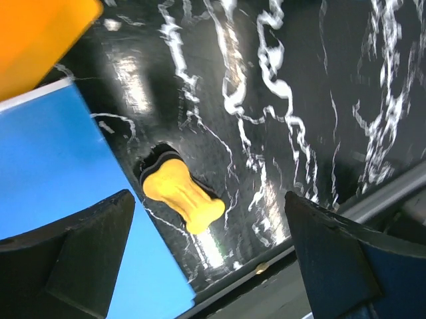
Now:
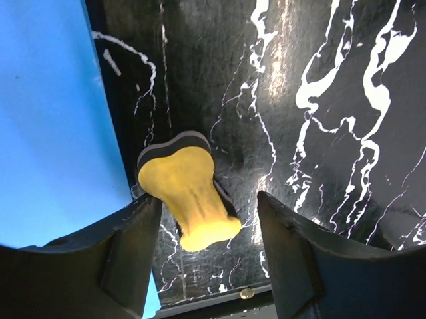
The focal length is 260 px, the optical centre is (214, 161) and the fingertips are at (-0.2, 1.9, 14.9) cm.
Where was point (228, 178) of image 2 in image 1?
[204, 175]
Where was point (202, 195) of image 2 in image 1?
[188, 189]
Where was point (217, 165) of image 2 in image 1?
[192, 168]
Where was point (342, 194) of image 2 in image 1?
[292, 160]
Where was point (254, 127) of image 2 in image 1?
[207, 135]
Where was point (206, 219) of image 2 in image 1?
[198, 206]
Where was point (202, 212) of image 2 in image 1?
[192, 202]
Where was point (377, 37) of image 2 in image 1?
[258, 55]
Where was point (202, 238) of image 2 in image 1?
[200, 221]
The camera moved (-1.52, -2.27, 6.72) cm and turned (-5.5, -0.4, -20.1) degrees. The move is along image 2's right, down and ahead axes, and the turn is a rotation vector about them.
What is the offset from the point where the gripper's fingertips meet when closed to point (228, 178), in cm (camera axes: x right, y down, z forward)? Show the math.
Match in image 1: (204, 175)
Lens distortion: small
With the camera's turn undone = (204, 175) rotated by (5.5, 0.4, 20.1) degrees = (206, 147)
Parallax in y = 147 - 178 = -31 px
Pixels from centre = 147 - 161 = -14 px
Depth = (focal length × move down - pixels from centre × move ahead) / parallax = (260 × (-2.27) - (-14) × 6.72) / (-31) = (-590.2 - (-94.08)) / (-31) = -496.12 / (-31) = 16.0 cm
Right of the camera = (x - centre x) × depth / focal length = (228 - 214) × 16.0 / 260 = 0.9 cm
Down from the camera = (y - centre y) × depth / focal length = (178 - 161) × 16.0 / 260 = 1.0 cm
From the fingertips = (right, down, depth) - fingertips = (0.9, 1.0, 16.0) - (-0.2, 1.9, 14.9) = (1.1, -0.9, 1.1) cm
Would the fingertips close on that exact spot? maybe
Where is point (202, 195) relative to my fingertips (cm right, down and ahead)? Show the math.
Match in image 1: (188, 189)
Lens distortion: small
With the camera's turn undone = (188, 189) rotated by (5.5, 0.4, 20.1) degrees = (186, 154)
Parallax in y = 154 - 195 = -41 px
Pixels from centre = 154 - 161 = -7 px
Depth = (focal length × move down - pixels from centre × move ahead) / parallax = (260 × (-2.27) - (-7) × 6.72) / (-41) = (-590.2 - (-47.04)) / (-41) = -543.16 / (-41) = 13.2 cm
Right of the camera = (x - centre x) × depth / focal length = (202 - 214) × 13.2 / 260 = -0.6 cm
Down from the camera = (y - centre y) × depth / focal length = (195 - 161) × 13.2 / 260 = 1.7 cm
From the fingertips = (right, down, depth) - fingertips = (-0.6, 1.7, 13.2) - (-0.2, 1.9, 14.9) = (-0.4, -0.2, -1.7) cm
Would the fingertips close on that exact spot? maybe
